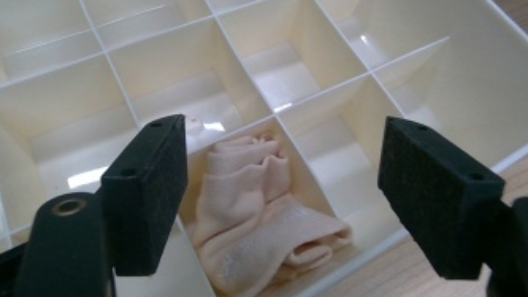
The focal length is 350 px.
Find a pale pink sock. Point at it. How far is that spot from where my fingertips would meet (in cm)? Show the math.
Where the fingertips would meet: pixel (279, 144), depth ≈ 11.4 cm
Pale pink sock: pixel (264, 219), depth ≈ 14.8 cm
Ahead = object depth - fingertip depth = 14.8 - 11.4 = 3.4 cm
Right of the fingertips ≈ -0.4 cm
Down from the fingertips ≈ 3.5 cm
Distance = √(ahead² + right² + down²) = √(3.4² + (-0.4)² + 3.5²) = 4.9 cm
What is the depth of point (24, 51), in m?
0.211
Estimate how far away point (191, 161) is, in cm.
14.7
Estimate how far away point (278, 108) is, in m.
0.213
